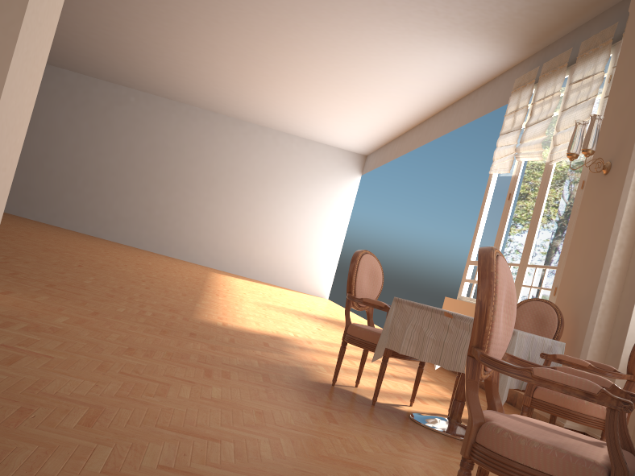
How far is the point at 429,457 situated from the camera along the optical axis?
11.2ft

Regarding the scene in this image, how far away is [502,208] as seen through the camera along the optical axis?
27.5ft

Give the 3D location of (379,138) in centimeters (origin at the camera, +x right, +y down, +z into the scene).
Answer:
(142, -231, 1656)

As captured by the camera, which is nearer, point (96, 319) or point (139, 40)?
point (96, 319)

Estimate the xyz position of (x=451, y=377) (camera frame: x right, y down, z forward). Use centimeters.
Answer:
(138, 144, 746)

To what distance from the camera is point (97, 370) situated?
325cm

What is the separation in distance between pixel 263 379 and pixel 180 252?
583 inches

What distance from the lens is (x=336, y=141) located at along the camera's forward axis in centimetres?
1836

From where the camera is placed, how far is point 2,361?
2927 millimetres

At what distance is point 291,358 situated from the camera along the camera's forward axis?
18.1 ft

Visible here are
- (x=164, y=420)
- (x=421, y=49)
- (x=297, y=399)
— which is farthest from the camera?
(x=421, y=49)

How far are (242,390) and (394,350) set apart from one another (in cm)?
97

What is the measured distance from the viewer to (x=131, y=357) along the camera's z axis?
3787 mm

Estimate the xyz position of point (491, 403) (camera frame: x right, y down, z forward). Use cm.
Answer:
(56, 53, 234)

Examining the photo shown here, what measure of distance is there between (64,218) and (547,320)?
15620mm

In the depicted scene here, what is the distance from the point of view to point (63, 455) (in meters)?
2.05

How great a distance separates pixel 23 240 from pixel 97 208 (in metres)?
8.44

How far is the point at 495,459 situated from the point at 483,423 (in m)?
0.13

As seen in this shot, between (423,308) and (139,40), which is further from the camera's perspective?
(139,40)

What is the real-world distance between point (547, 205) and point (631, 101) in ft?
7.20

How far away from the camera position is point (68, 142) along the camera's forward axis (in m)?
18.3

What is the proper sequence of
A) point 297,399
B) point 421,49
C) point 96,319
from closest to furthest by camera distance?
1. point 297,399
2. point 96,319
3. point 421,49

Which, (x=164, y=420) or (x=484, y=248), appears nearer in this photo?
(x=484, y=248)
